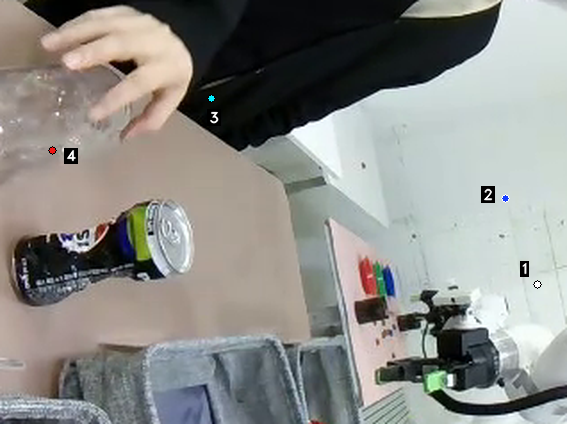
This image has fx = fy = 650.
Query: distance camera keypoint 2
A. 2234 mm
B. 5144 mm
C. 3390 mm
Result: C.
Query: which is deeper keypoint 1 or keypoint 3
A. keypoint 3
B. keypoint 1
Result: B.
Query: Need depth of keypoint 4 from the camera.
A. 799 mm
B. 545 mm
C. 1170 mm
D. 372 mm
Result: B.
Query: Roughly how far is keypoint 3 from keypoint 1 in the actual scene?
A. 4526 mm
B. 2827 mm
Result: B.
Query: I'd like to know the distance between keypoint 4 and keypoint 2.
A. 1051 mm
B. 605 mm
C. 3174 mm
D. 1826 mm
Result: C.
